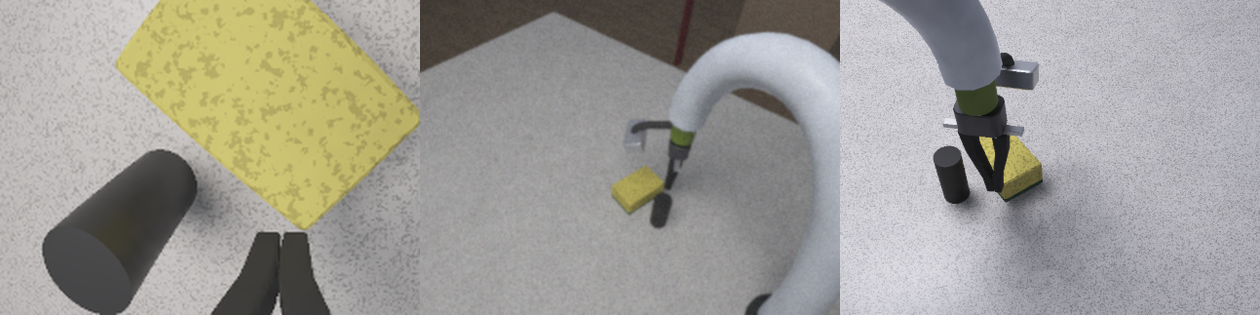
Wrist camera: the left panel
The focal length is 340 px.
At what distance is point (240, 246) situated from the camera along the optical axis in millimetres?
170

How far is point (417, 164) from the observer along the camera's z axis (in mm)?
134

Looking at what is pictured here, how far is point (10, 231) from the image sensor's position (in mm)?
217

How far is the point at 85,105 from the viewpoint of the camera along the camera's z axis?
168 mm

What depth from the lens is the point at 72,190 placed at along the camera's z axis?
0.614 ft
